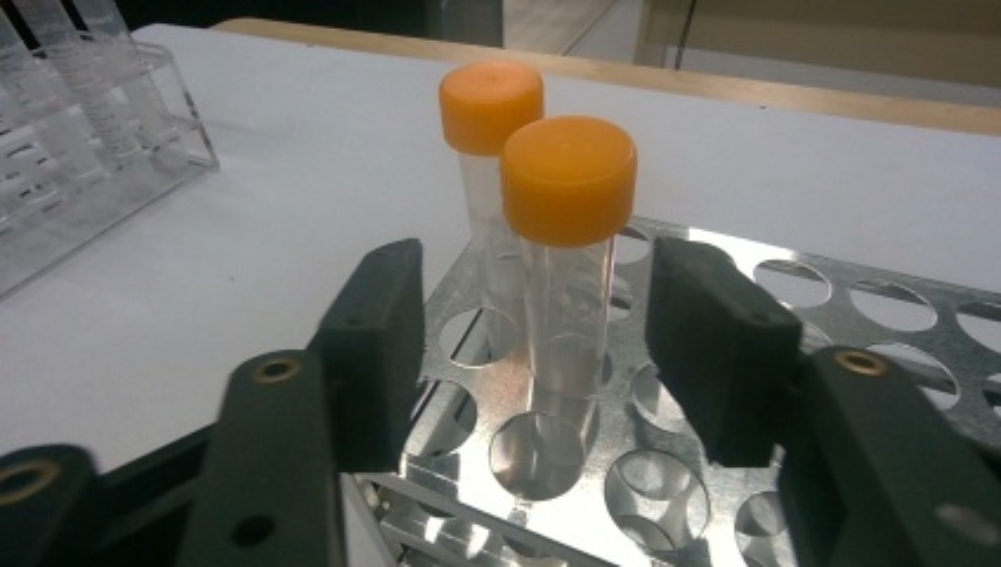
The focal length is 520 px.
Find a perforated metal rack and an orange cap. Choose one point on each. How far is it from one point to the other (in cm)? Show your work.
Perforated metal rack: at (544, 478), depth ≈ 9.8 cm
Orange cap: at (492, 88), depth ≈ 9.7 cm
Gap across the image ≈ 7.5 cm
Depth gap = 9.8 - 9.7 = 0.1 cm
Total distance = √(gap across the image² + depth gap²) = √(7.5² + 0.1²) = 7.5 cm
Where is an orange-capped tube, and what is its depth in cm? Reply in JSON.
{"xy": [567, 159], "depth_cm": 7.5}
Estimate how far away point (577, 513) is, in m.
0.093
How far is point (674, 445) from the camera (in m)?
0.100
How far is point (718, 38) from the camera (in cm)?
135.0
